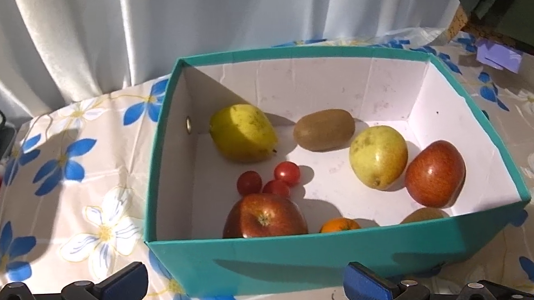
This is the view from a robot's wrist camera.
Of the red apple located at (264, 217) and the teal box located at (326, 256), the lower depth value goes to the teal box.
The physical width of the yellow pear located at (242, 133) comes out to 61 millimetres.
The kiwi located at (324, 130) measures 45 millimetres across.
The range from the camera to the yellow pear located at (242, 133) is 300 millimetres.
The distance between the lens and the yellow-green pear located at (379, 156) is 268 millimetres.
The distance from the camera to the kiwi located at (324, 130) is 314 millimetres.
